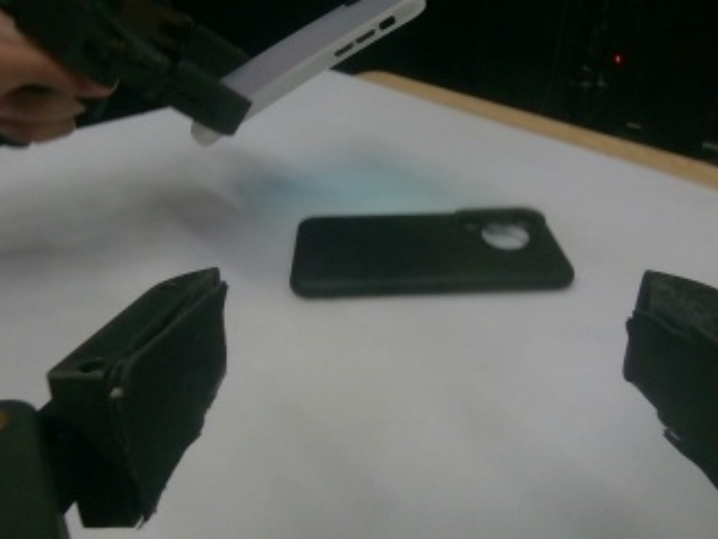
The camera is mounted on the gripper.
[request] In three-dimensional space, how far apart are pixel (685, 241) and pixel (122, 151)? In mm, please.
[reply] 462 millimetres
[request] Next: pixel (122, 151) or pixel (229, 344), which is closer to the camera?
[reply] pixel (229, 344)
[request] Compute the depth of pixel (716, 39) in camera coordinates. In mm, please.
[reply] 1349 millimetres
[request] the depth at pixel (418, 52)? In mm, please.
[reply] 1563 millimetres
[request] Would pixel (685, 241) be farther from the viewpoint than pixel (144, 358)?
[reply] yes
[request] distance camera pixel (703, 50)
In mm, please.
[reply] 1405 millimetres
